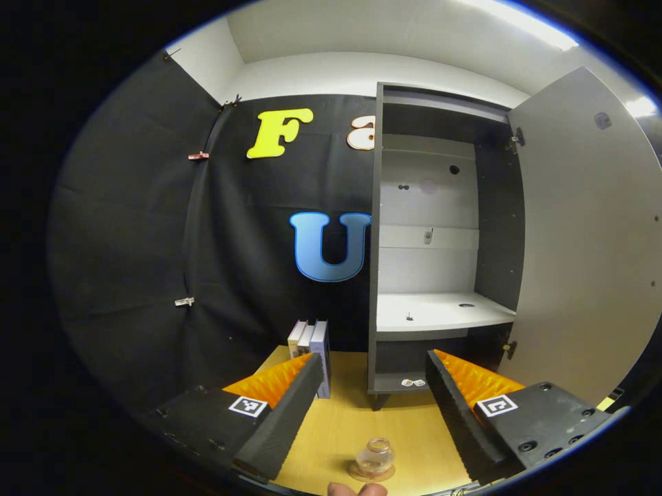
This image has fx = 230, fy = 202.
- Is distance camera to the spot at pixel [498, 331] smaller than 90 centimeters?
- yes
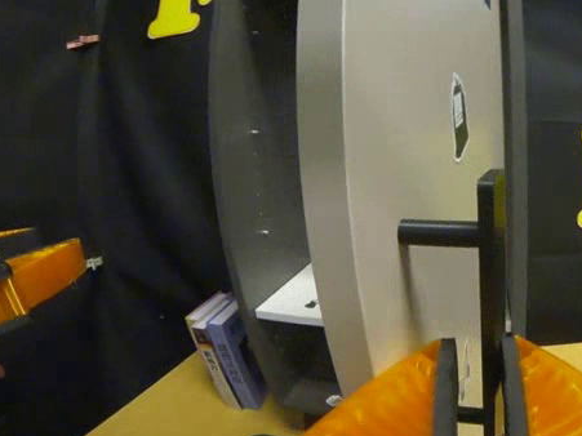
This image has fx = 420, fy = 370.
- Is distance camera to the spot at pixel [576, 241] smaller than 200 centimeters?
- yes
